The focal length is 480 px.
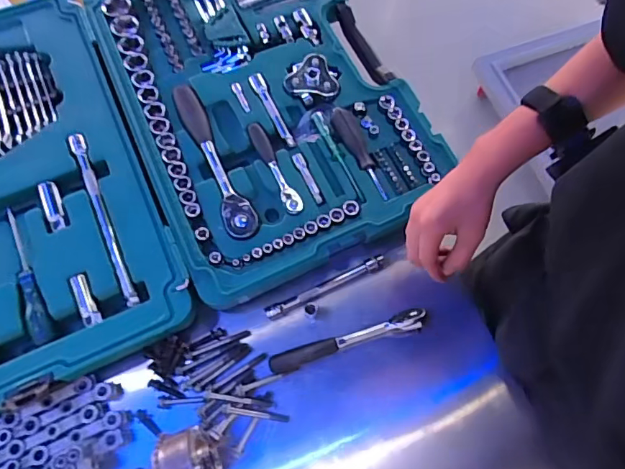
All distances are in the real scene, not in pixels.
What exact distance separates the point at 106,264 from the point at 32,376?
0.464ft

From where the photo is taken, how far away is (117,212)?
62.2 centimetres

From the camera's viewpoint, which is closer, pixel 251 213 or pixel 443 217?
pixel 443 217

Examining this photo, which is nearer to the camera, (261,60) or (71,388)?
(71,388)

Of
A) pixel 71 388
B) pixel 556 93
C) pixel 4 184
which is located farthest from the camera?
pixel 4 184

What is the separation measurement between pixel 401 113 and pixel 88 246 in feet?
1.44

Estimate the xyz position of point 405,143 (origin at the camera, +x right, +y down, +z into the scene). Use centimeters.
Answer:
(12.7, -12.5, 64.7)

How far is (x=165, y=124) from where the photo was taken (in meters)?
0.67

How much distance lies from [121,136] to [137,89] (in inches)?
3.17

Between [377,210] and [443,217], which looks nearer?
[443,217]

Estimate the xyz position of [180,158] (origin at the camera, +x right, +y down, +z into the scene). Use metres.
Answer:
(-0.173, -0.100, 0.646)

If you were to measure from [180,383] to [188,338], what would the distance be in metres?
0.05

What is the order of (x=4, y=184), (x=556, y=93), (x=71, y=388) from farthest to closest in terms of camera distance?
(x=4, y=184), (x=71, y=388), (x=556, y=93)

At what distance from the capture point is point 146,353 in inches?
23.08

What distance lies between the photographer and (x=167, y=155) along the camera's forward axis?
0.65 metres

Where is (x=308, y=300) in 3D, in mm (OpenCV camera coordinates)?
(-5, 84, 612)

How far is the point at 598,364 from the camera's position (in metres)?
0.31

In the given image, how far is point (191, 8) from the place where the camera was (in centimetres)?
74.3

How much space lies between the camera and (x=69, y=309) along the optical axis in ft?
1.90

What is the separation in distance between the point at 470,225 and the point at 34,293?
50.1cm

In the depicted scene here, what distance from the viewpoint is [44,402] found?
1.844ft

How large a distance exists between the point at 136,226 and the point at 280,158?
0.20m

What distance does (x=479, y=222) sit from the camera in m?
0.46
